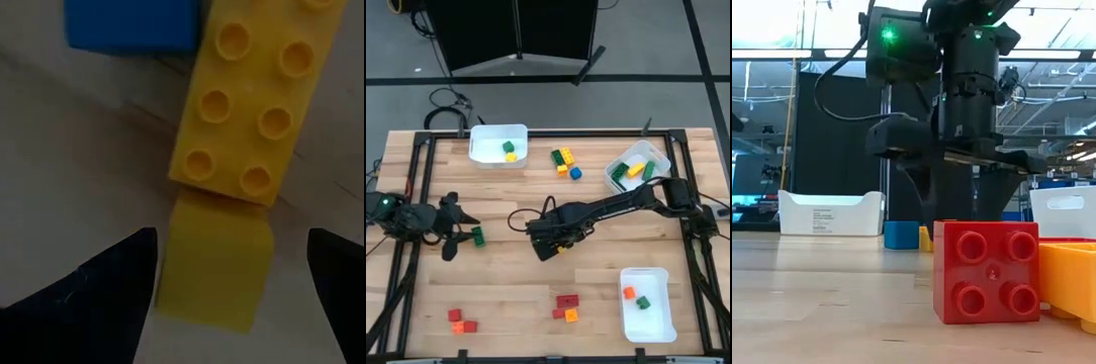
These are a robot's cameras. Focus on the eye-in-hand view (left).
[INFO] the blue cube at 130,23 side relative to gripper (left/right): left
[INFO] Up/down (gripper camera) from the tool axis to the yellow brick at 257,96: up
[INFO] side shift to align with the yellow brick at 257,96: right: 3 millimetres
